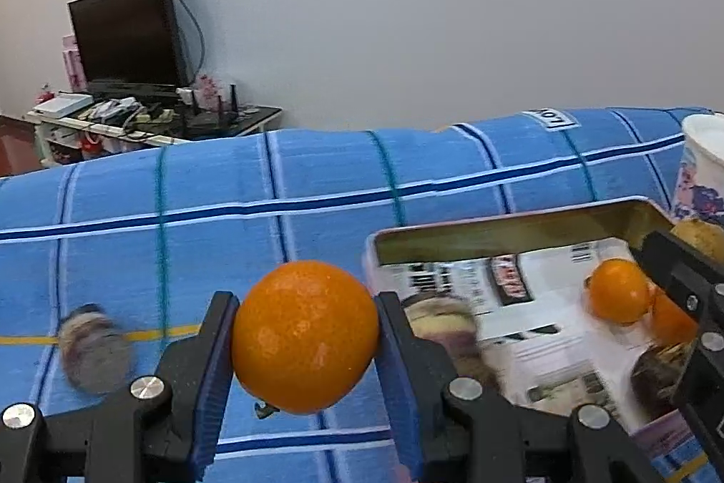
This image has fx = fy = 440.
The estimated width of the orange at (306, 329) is 0.033 meters.
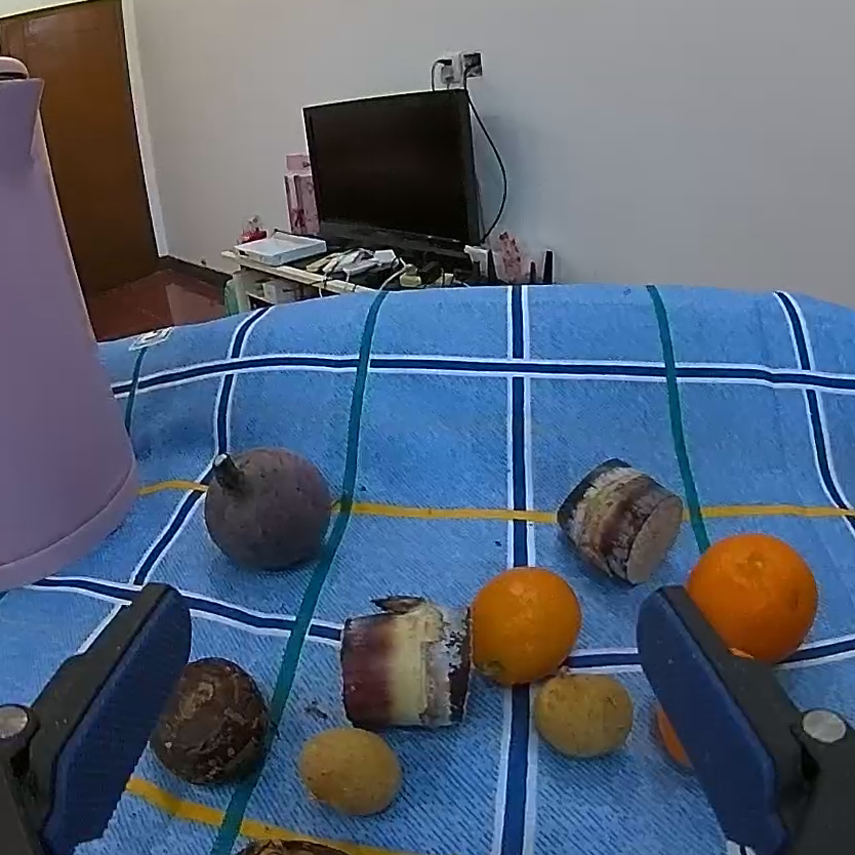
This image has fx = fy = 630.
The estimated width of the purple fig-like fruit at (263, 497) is 0.050 meters.
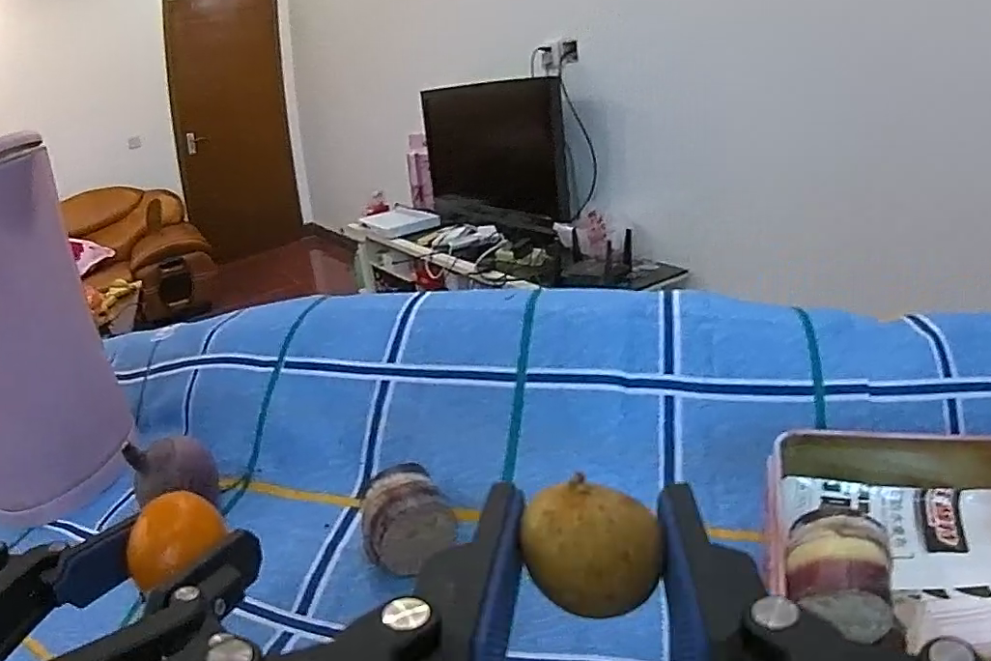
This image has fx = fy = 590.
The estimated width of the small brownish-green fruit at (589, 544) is 0.027 meters.
